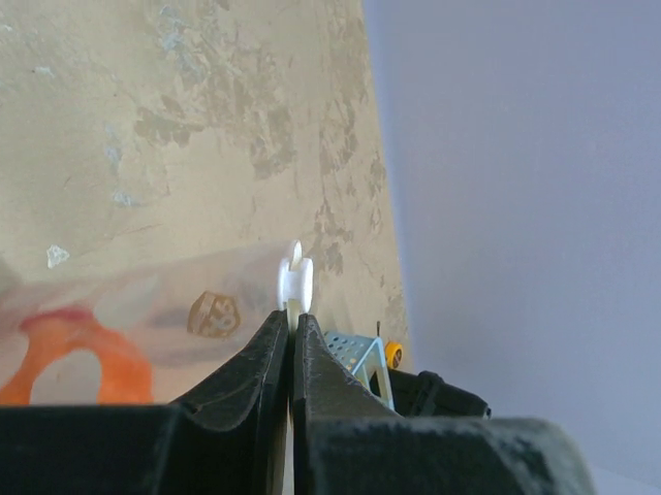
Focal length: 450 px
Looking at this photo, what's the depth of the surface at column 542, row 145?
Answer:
Its depth is about 63.7 cm.
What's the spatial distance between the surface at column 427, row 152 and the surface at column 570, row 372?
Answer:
Around 48.9 cm.
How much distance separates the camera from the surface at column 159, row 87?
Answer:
Around 38.4 cm.
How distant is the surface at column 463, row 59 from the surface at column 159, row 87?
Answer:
About 43.3 cm, straight-line.
